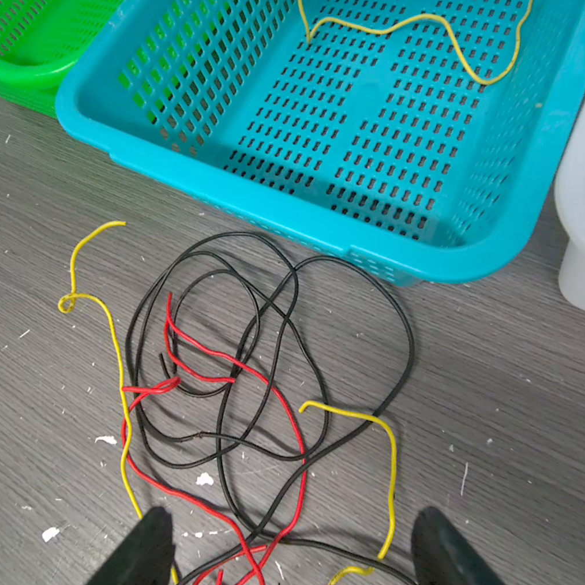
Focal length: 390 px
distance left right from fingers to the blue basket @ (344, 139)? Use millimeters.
32 mm right
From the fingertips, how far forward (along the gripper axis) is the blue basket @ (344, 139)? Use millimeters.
258 mm
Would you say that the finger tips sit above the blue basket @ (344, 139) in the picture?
no
